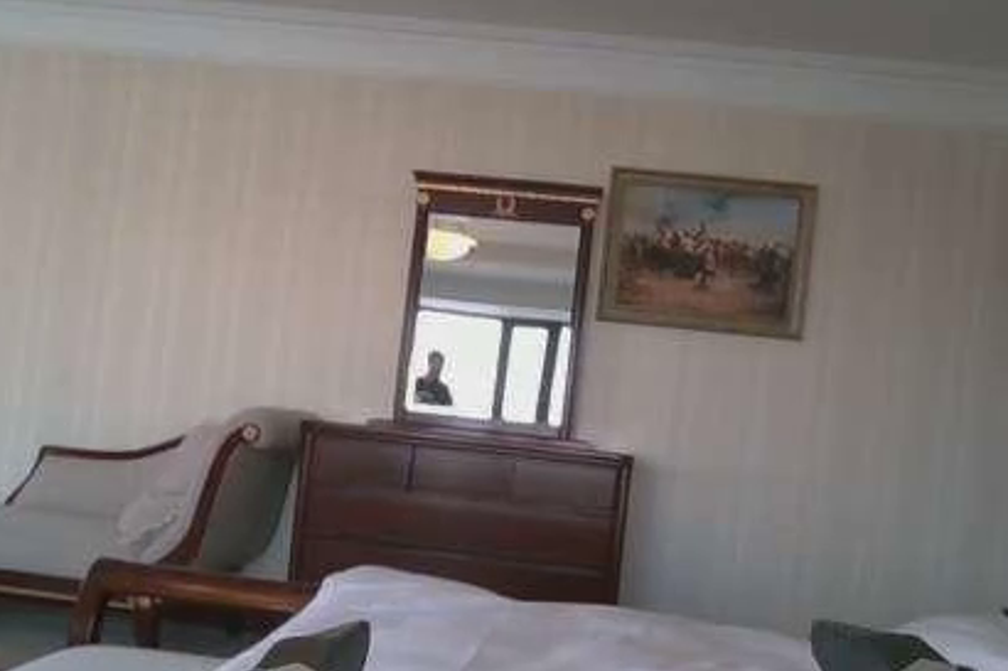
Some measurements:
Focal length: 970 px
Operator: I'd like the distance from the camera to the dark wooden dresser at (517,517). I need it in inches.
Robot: The camera is 129.4 in from the dark wooden dresser at (517,517).
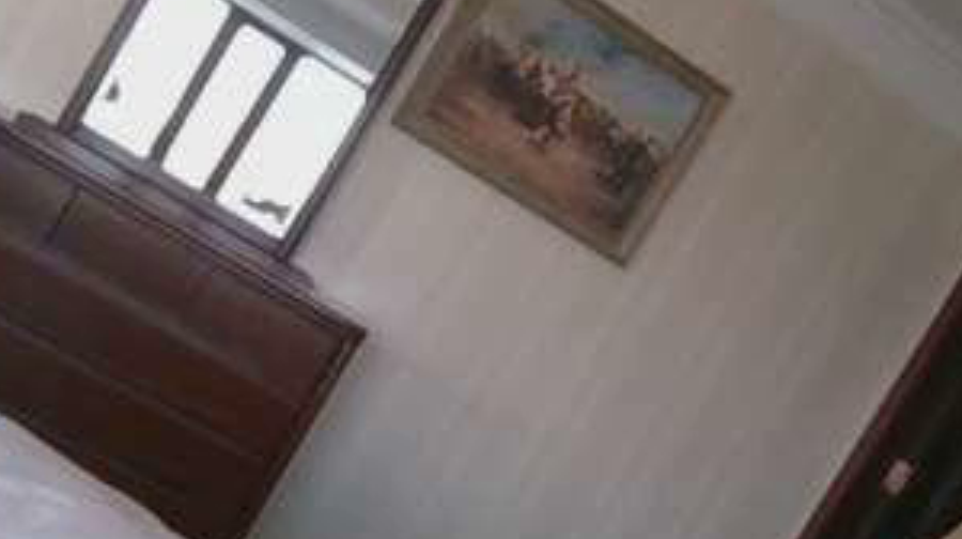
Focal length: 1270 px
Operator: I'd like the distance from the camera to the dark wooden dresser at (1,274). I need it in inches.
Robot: The camera is 113.3 in from the dark wooden dresser at (1,274).
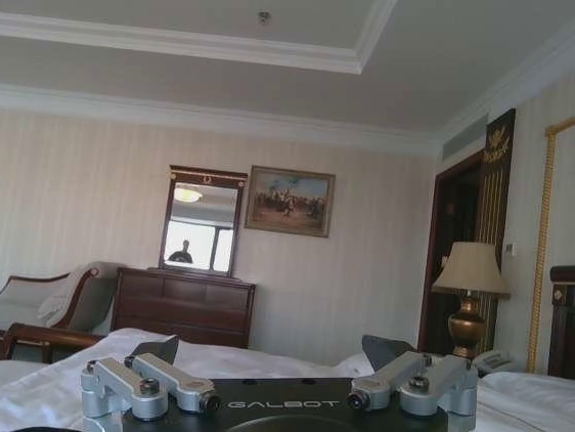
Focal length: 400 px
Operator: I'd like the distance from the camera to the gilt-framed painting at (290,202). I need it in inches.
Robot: The camera is 148.4 in from the gilt-framed painting at (290,202).
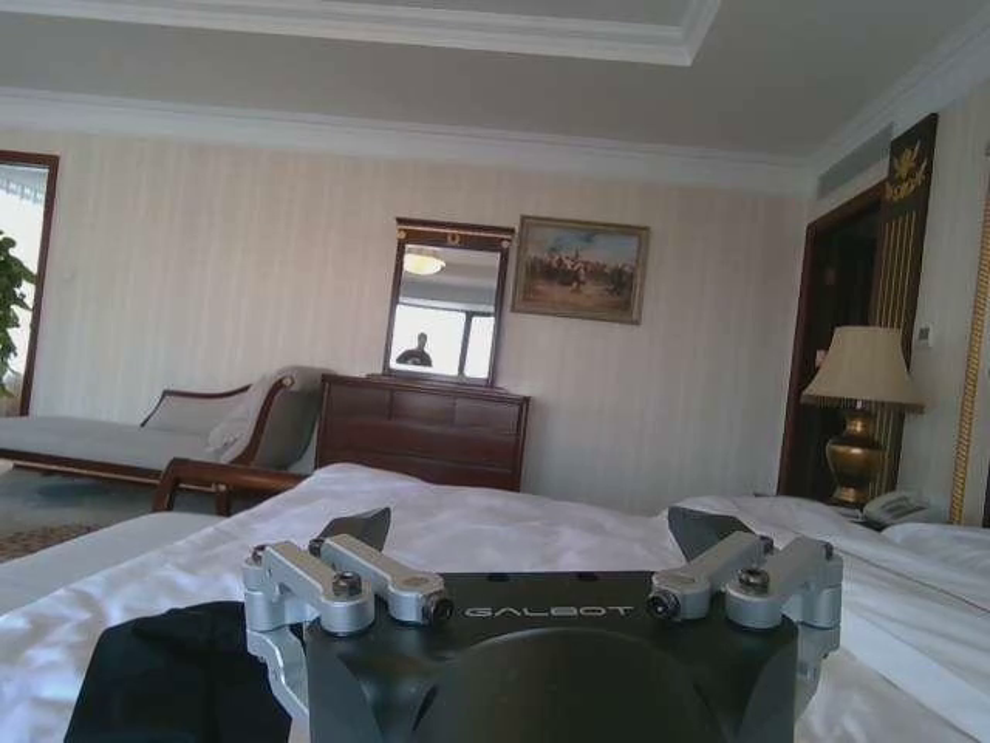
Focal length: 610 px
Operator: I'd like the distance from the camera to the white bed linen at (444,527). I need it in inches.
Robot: The camera is 49.9 in from the white bed linen at (444,527).
